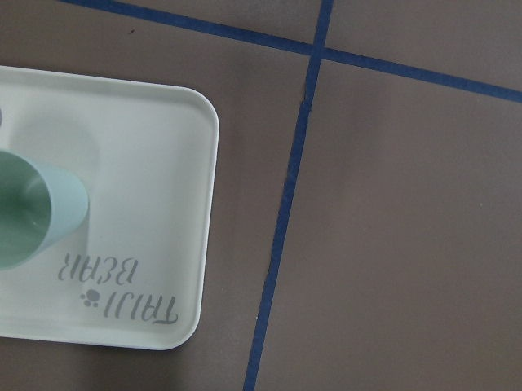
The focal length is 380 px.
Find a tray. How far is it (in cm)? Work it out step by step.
Location: (120, 283)
Opposite edges: (87, 343), (111, 79)
Size in the image = sqrt((111 - 87)^2 + (343 - 79)^2) = 265 px
Physical size: about 22.6 cm
Distance = focal length * physical size / size in the image = 380 * 22.6 / 265 = 32.4 cm
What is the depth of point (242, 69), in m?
0.328
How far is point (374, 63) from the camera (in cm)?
33.5
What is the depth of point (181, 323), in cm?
33.1
